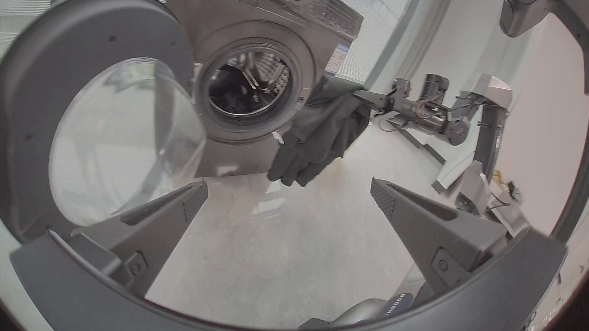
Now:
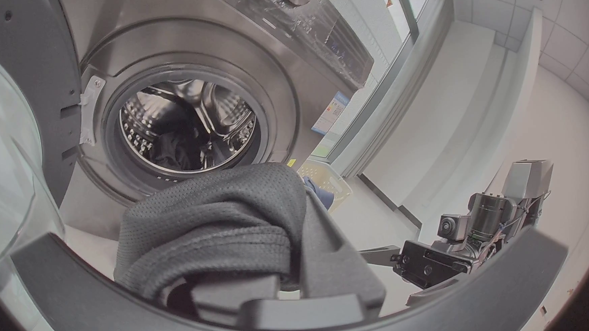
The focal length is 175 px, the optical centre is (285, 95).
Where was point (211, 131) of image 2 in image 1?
[255, 87]
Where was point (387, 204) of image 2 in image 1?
[412, 142]
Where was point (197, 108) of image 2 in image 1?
[243, 71]
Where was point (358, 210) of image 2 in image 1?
[384, 145]
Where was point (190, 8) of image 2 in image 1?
[243, 16]
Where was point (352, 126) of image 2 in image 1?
[374, 70]
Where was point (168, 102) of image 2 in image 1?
[223, 72]
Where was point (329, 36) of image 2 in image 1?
[325, 10]
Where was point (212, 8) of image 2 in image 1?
[254, 13]
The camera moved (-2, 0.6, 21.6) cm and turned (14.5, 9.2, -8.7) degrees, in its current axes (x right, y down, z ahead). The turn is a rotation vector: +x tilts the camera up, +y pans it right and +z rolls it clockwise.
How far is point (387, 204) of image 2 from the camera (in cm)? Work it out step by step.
In image 1: (412, 142)
Lens distortion: too large to triangulate
Depth ≈ 183.6 cm
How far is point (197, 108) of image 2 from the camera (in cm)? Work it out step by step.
In image 1: (243, 71)
Lens distortion: too large to triangulate
Depth ≈ 55.2 cm
